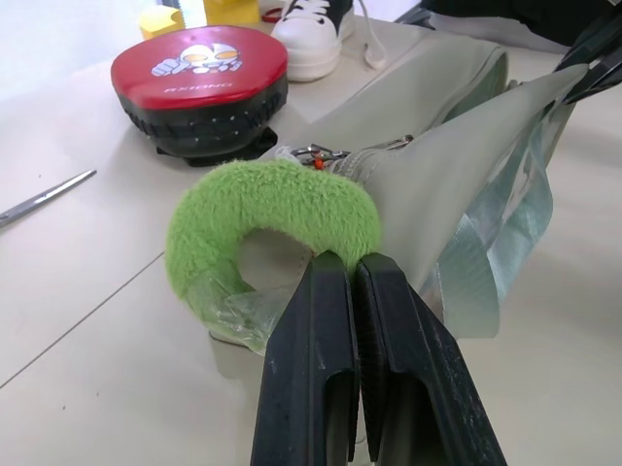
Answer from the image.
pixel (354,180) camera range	0.112 m.
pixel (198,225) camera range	0.104 m.
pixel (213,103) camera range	0.336 m.
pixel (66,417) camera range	0.220 m.
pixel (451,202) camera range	0.119 m.
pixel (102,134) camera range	0.433 m.
